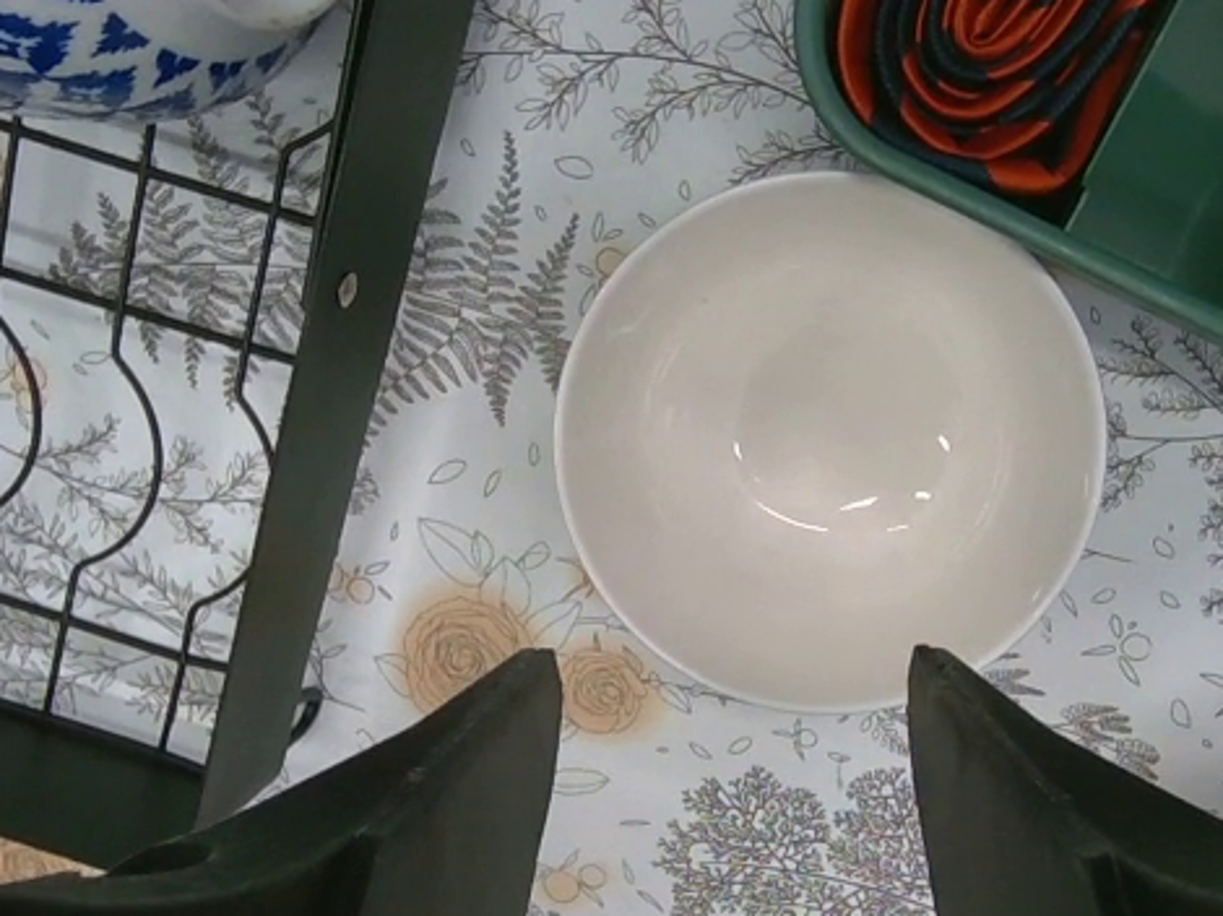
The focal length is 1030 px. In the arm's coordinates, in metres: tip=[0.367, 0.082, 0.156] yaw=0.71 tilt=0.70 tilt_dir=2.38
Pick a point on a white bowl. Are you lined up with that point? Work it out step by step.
White bowl: pixel (828, 438)
Going straight down, the gripper lands at: (779, 517)
Error right in the image ≈ 0.013 m
Error up in the image ≈ 0.023 m
Image right, in the arm's axes = (cos(yaw), sin(yaw)) = (cos(0.71), sin(0.71)) = (0.758, 0.652)
Image up, in the arm's axes = (-sin(yaw), cos(yaw)) = (-0.652, 0.758)
Move = error right * image right + error up * image up = 0.013 * (0.758, 0.652) + 0.023 * (-0.652, 0.758) = (-0.005, 0.026) m
Target = tip + move = (0.367, 0.082) + (-0.005, 0.026) = (0.362, 0.108) m
Length of the move = sqrt((-0.005)^2 + 0.026^2) = 0.026 m
Lined up (within 0.02 m)? 0.026 >= 0.02, so no
